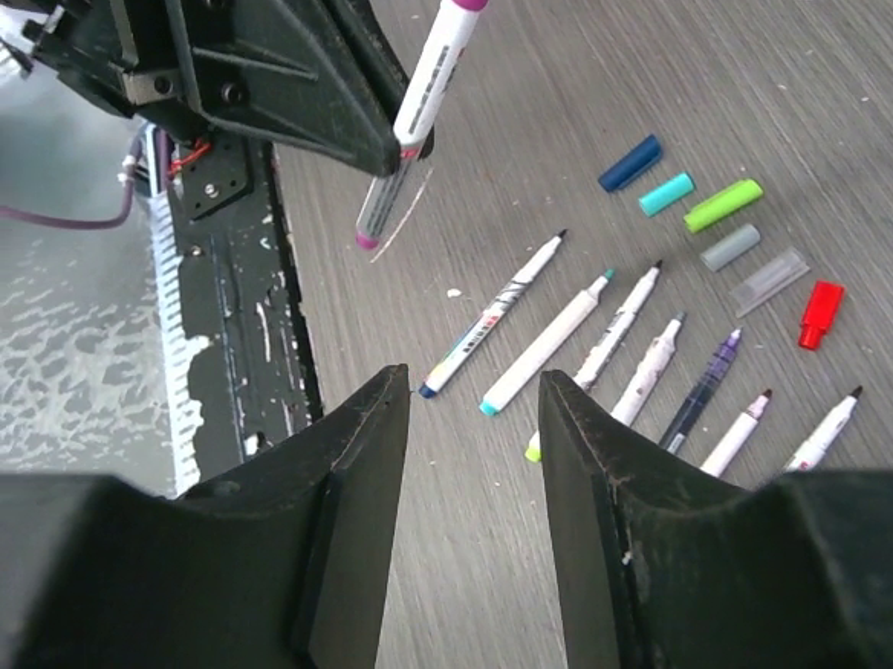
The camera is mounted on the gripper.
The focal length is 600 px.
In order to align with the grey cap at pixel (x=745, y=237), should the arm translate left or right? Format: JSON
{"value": "right"}
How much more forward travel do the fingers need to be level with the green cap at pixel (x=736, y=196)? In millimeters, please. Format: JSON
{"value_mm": 174}
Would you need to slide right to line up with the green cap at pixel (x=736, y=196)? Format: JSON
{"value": true}
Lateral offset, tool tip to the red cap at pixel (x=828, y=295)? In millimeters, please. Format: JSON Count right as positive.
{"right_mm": 173}
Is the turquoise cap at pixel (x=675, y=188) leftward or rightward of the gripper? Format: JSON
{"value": "right"}
